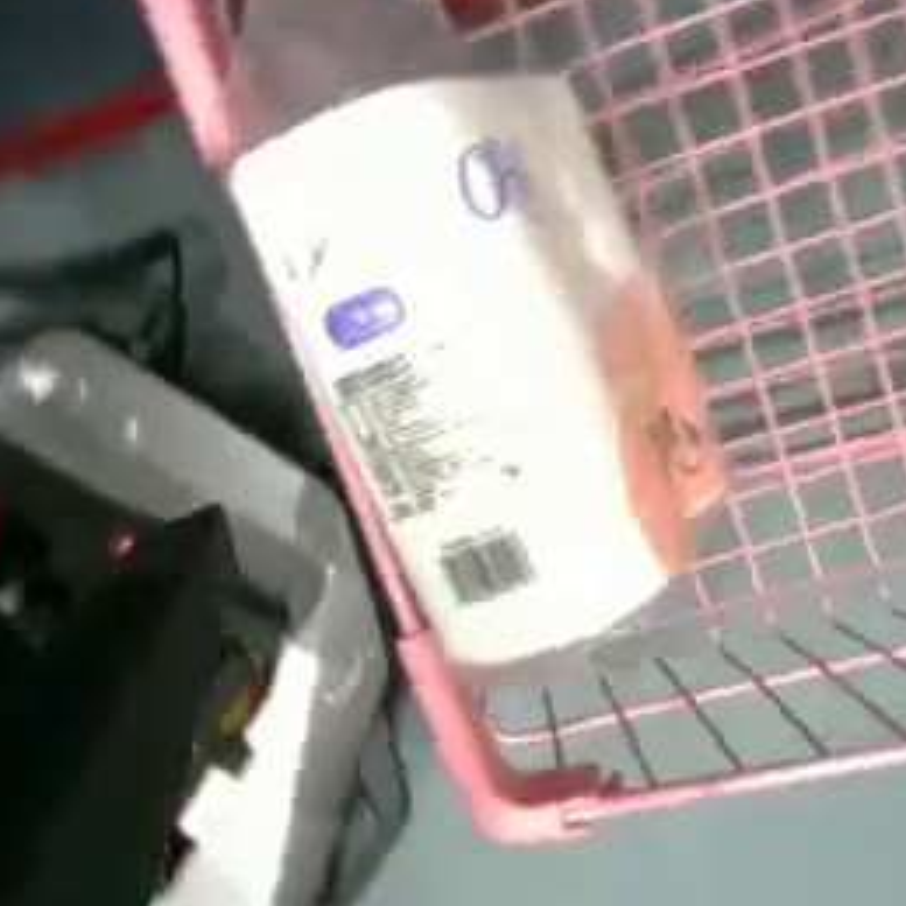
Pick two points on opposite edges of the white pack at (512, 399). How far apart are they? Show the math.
Physical size ~ 16.0 cm
Endpoints: (376, 92), (613, 627)
Apparent size = sqrt((613 - 376)**2 + (627 - 92)**2) = 585 px
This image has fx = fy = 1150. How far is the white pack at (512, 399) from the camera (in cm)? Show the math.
Depth = focal length * physical size / apparent size = 1150 * 16.0 / 585 = 31.5 cm
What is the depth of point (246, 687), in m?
0.953
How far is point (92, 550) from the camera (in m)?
0.874
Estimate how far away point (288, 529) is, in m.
0.852
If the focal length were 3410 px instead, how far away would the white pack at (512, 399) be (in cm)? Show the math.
Depth = focal length * physical size / apparent size = 3410 * 16.0 / 585 = 93.3 cm
